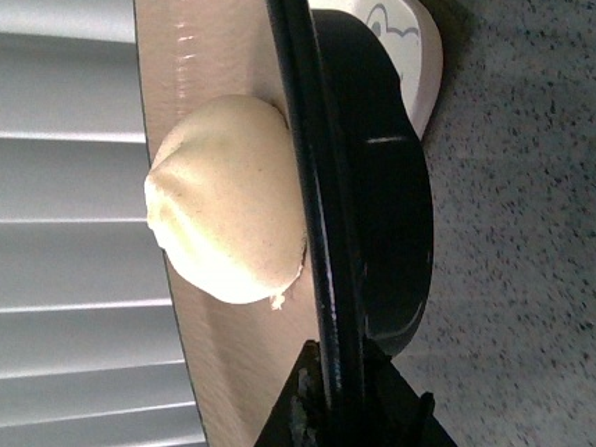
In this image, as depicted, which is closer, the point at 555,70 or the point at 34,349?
the point at 555,70

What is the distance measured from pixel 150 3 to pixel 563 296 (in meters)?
0.18

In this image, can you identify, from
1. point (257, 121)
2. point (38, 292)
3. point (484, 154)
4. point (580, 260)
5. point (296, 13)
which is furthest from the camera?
point (38, 292)

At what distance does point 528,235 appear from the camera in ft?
0.63

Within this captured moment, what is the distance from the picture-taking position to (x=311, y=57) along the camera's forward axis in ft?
0.22

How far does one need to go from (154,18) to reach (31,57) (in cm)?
34.2

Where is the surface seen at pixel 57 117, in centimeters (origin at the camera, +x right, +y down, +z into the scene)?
(-22.7, -10.0, 51.5)

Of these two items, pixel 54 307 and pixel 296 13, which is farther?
pixel 54 307

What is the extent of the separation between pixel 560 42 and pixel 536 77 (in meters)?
0.01

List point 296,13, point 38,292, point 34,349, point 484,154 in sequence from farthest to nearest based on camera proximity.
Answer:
1. point 34,349
2. point 38,292
3. point 484,154
4. point 296,13

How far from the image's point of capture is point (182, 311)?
9.97 inches

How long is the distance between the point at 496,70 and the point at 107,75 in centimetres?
41.8

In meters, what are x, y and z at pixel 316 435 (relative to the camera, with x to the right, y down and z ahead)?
(0.002, 0.028, 0.072)

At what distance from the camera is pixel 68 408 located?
88.0 centimetres

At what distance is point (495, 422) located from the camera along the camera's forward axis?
0.21 meters

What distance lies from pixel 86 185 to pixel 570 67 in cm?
53.0

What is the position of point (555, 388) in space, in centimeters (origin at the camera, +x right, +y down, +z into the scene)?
(8.2, 5.2, 17.7)

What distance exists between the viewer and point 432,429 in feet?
0.24

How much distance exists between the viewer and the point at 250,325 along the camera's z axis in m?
0.21

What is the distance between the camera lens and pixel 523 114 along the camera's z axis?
195 mm

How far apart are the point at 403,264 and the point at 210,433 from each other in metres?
0.14

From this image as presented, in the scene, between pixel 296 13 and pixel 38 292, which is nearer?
pixel 296 13

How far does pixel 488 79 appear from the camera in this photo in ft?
0.71
